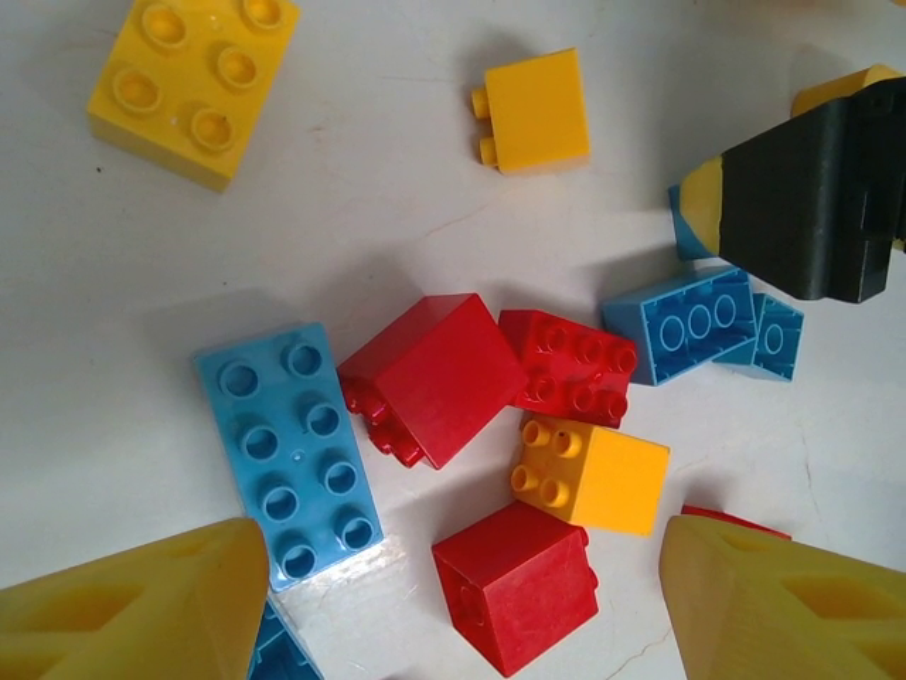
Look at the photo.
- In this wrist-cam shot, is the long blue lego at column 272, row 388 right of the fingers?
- nope
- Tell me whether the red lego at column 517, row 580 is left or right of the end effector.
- right
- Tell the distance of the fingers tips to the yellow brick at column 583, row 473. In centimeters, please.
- 8.9cm
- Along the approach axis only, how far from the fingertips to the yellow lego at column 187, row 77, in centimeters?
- 6.9cm
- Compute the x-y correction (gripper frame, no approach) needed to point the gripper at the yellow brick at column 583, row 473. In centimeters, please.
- 3.8cm to the right and 4.1cm down
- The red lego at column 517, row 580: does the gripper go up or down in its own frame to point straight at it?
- down
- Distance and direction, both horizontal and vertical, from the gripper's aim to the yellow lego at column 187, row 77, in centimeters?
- 6.3cm to the left and 7.1cm up
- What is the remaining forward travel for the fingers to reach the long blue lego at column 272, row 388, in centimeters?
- 5.0cm
